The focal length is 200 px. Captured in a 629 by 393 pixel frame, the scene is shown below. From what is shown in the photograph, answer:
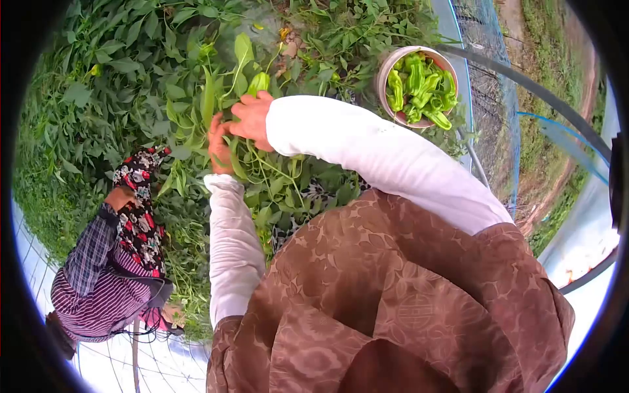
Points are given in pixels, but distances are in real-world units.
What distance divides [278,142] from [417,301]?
0.25 meters

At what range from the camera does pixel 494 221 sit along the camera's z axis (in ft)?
0.44

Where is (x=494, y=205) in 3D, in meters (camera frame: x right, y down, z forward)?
(0.169, 0.021, 0.139)

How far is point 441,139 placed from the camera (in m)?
0.92

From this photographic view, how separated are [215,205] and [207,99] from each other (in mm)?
197

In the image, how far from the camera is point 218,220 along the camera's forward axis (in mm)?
332

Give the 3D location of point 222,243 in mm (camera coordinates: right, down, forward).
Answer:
(-171, 105, 315)

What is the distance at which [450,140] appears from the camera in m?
0.94

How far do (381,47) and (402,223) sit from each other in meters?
0.68

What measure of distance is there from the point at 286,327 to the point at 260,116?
10.97 inches

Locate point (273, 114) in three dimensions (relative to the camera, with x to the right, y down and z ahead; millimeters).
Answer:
(-64, -95, 260)

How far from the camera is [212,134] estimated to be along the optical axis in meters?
0.37

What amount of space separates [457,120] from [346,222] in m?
0.91

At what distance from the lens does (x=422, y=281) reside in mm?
112

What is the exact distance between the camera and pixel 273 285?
20.0cm

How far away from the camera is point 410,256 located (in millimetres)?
163

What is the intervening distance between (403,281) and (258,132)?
0.893 feet

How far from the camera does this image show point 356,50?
0.78m
